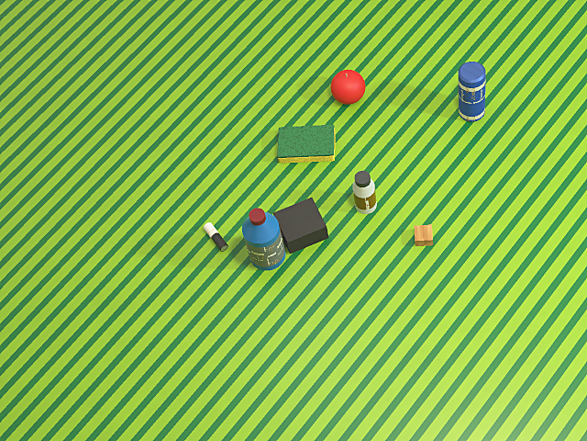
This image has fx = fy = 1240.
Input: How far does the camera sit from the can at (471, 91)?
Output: about 240 cm
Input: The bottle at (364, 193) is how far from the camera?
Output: about 235 cm
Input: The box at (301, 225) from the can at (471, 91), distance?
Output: about 42 cm
